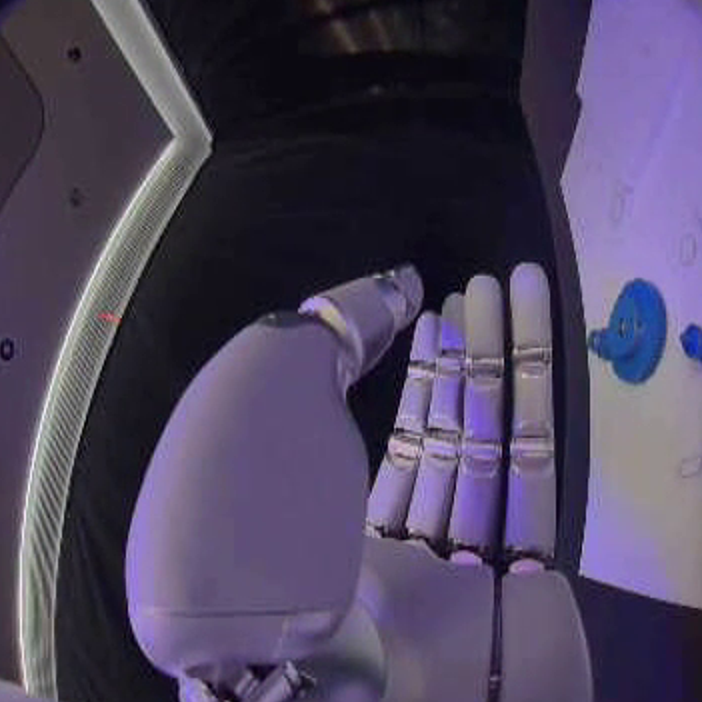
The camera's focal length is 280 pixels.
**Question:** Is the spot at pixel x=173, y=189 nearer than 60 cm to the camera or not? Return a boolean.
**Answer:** false

